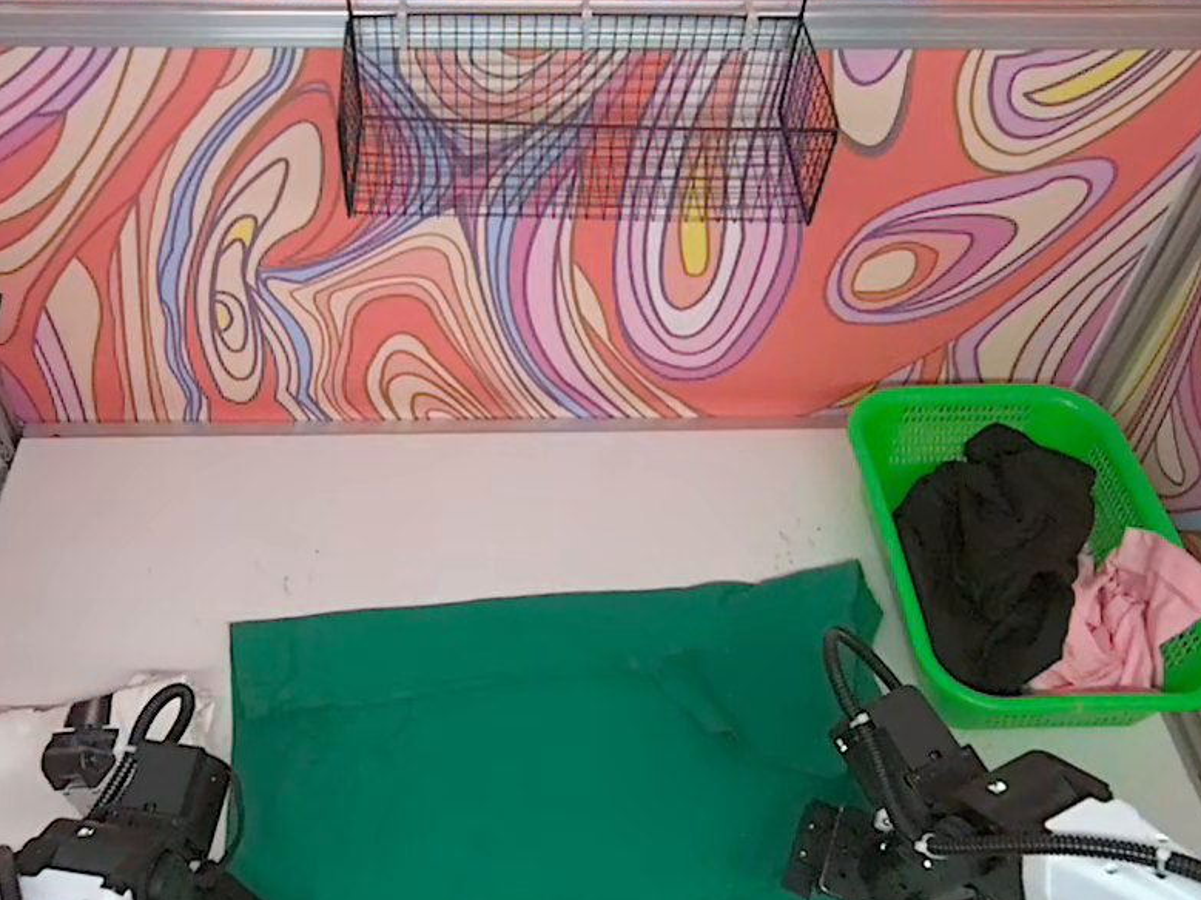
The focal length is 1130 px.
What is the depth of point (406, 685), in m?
1.03
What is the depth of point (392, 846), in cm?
92.7
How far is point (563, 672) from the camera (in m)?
1.02
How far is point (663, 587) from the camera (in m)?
1.09
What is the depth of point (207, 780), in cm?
72.4
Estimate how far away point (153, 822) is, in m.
0.68
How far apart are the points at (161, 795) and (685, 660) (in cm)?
51.6
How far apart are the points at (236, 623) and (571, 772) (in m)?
0.34
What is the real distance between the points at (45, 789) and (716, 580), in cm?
62.9
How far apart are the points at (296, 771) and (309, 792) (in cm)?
2.4
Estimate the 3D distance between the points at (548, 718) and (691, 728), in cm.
12.6
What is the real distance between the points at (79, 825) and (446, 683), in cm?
44.5
